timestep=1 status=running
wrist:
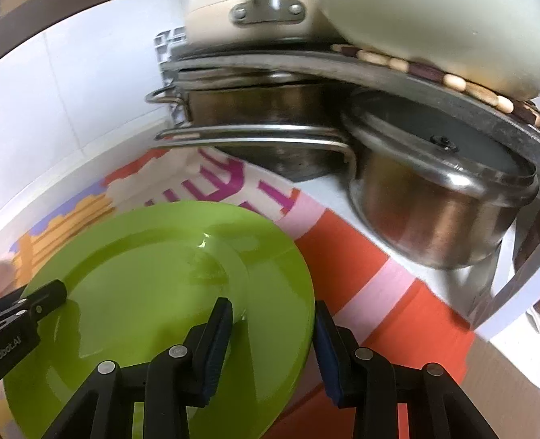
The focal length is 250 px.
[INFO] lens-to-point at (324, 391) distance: 4in
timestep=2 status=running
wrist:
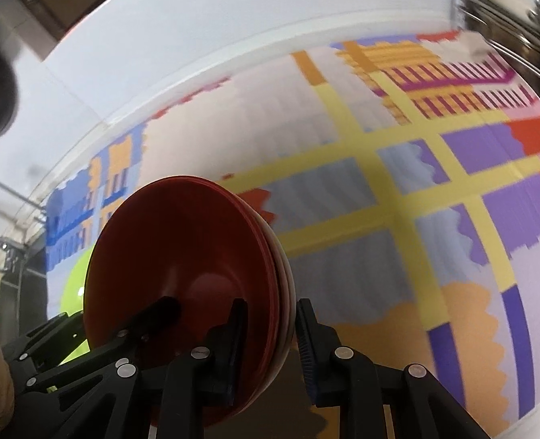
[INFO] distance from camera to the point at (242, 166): 11in
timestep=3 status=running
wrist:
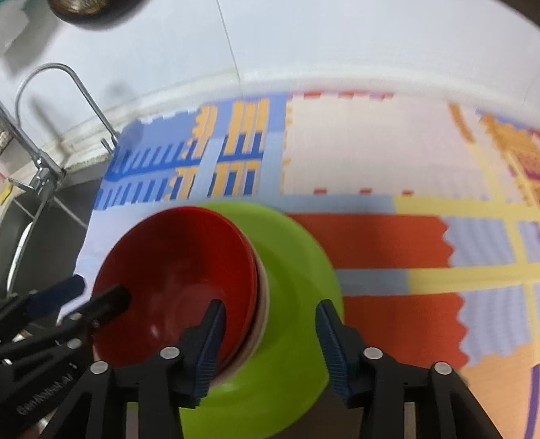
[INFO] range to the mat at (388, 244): 8in
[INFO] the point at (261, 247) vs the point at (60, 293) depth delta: 3in
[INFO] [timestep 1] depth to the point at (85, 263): 6in
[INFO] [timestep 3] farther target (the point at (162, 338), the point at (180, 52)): the point at (180, 52)
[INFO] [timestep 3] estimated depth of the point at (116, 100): 15in
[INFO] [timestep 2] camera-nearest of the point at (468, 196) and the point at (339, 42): the point at (468, 196)
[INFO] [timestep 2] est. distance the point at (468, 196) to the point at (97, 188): 21in
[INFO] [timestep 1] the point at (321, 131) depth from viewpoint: 7in
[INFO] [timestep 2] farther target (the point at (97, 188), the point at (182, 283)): the point at (97, 188)
